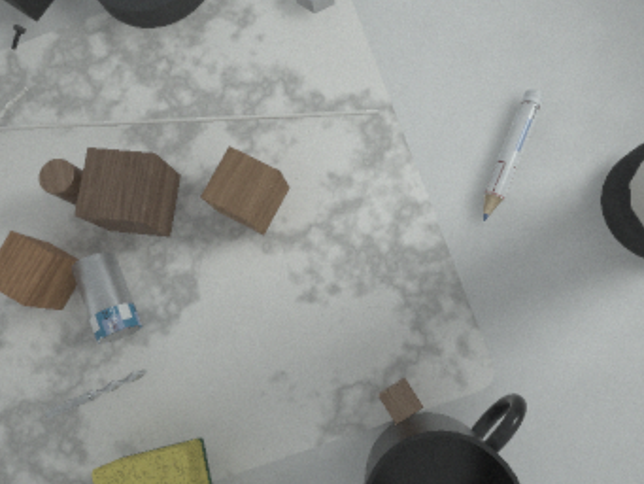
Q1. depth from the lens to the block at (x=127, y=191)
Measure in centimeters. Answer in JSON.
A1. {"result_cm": 38.5}

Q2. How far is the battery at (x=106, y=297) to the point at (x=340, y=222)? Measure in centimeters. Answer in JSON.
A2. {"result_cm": 18.2}

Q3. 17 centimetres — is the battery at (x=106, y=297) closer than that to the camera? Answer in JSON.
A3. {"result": false}

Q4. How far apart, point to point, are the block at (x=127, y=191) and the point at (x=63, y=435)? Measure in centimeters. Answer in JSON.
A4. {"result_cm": 19.3}

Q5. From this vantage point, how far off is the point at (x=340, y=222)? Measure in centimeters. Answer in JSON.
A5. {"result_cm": 41.8}

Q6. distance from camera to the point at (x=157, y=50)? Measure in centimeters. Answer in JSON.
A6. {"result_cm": 46.3}

